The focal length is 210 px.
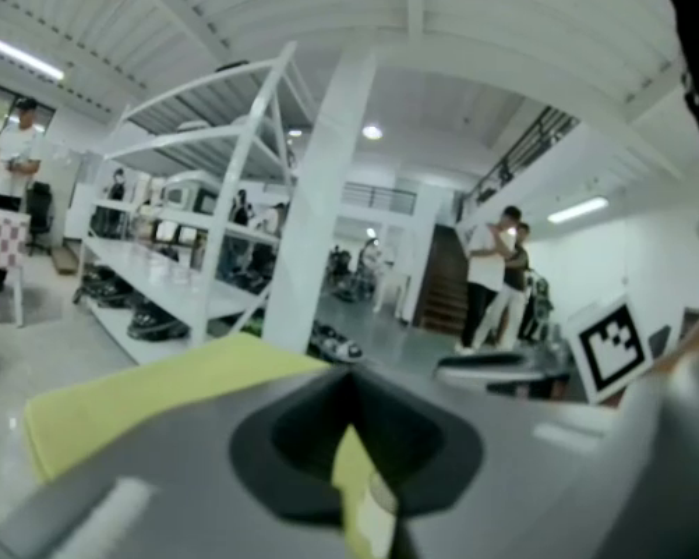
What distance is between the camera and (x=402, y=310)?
3.142 meters

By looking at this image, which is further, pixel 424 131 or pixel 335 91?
pixel 424 131

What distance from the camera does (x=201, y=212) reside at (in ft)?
3.009

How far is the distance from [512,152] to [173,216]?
5.298 metres

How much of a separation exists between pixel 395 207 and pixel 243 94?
19.756 ft

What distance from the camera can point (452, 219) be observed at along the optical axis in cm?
602.2

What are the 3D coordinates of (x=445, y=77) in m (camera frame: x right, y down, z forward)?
(2.236, -4.543, 3.320)

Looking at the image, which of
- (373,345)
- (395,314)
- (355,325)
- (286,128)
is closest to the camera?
(286,128)

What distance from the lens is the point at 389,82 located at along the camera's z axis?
12.780 feet

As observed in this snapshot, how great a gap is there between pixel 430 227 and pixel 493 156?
5423 millimetres

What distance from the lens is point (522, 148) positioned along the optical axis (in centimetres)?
294.1

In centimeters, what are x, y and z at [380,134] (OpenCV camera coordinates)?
(99.4, -456.7, 573.3)

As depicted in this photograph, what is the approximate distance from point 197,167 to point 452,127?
6756 mm

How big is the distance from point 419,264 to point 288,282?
2.205m

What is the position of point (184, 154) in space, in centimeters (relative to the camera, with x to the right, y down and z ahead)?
(-105.6, -78.7, 99.6)

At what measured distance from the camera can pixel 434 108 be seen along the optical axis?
4.443 metres

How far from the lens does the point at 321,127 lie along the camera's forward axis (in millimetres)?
1077

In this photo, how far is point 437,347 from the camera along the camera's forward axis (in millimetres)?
2255

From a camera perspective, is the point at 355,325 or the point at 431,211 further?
the point at 431,211

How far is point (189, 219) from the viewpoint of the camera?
747 millimetres

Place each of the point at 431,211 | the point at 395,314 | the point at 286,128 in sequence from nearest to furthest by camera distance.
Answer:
the point at 286,128
the point at 431,211
the point at 395,314

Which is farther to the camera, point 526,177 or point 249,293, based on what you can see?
point 526,177

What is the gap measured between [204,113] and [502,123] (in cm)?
674.1
